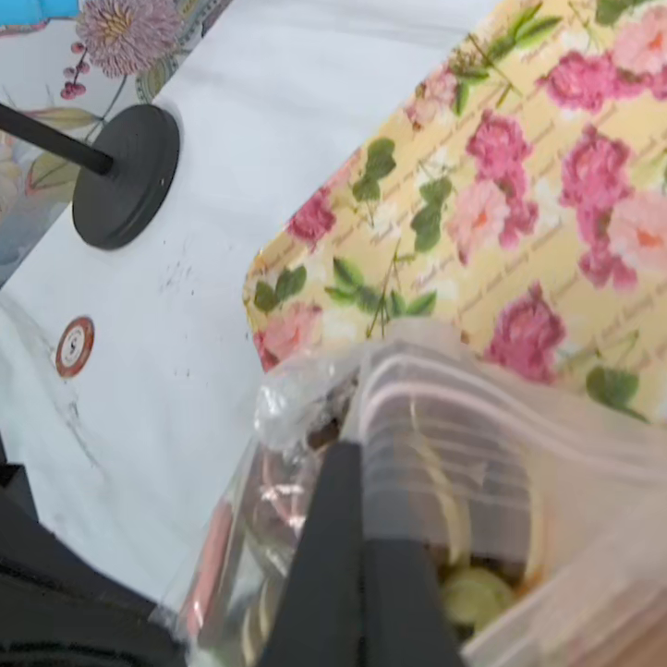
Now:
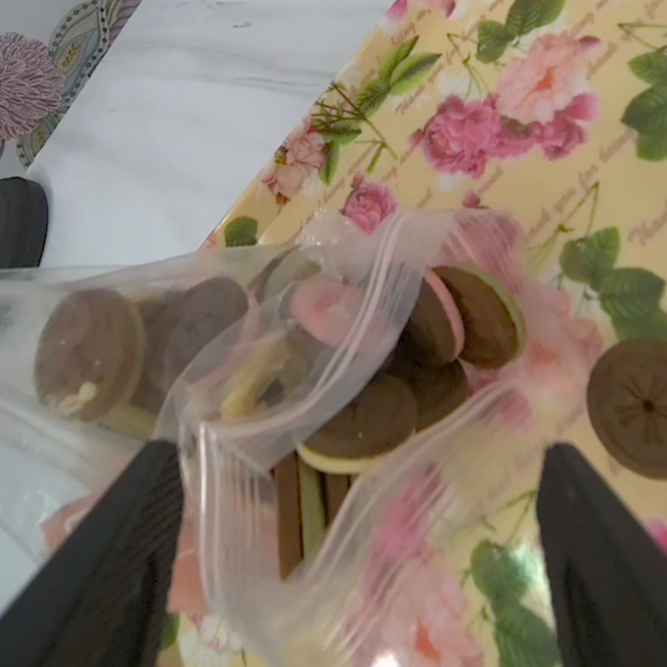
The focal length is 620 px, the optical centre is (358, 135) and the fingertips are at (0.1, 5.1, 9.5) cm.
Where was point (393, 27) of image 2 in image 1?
out of view
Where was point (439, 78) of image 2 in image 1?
[561, 36]
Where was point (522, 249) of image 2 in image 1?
[633, 166]
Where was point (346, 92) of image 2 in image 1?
[479, 43]
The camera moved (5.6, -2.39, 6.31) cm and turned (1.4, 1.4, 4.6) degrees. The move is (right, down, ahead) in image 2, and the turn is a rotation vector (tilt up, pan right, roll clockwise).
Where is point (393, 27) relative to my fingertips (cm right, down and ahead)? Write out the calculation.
Match in image 1: out of view, so can't triangulate
Depth ≈ 25.3 cm
Right of the camera ≈ 1.4 cm
Down from the camera ≈ -4.1 cm
From the fingertips = (right, down, depth) − fingertips = (1.4, -4.1, 25.3) − (0.1, 5.1, 9.5) = (1.3, -9.2, 15.8) cm
If I closed now, would that point be between the fingertips? no
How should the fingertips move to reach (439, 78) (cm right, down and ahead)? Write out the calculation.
Match in image 1: (561, 36)
Lens distortion: small
With the camera's turn undone = (561, 36) rotated by (-1.4, -1.4, -4.6) degrees = (536, 37)
Parallax in x = 536 − 439 = 97 px
Pixels from centre = 536 − 358 = 178 px
Depth = (focal length × move right − pixels from centre × move ahead) ÷ parallax = (620 × 5.6 − 178 × 6.31) ÷ 97 = (3472 − 1123.18) ÷ 97 = 2348.82 ÷ 97 = 24.2 cm
Right of the camera = (x − centre x) × depth ÷ focal length = (439 − 358) × 24.2 ÷ 620 = 3.2 cm
Down from the camera = (y − centre y) × depth ÷ focal length = (78 − 135) × 24.2 ÷ 620 = -2.2 cm
From the fingertips = (right, down, depth) − fingertips = (3.2, -2.2, 24.2) − (0.1, 5.1, 9.5) = (3.1, -7.3, 14.7) cm
If I closed now, would that point be between the fingertips? no
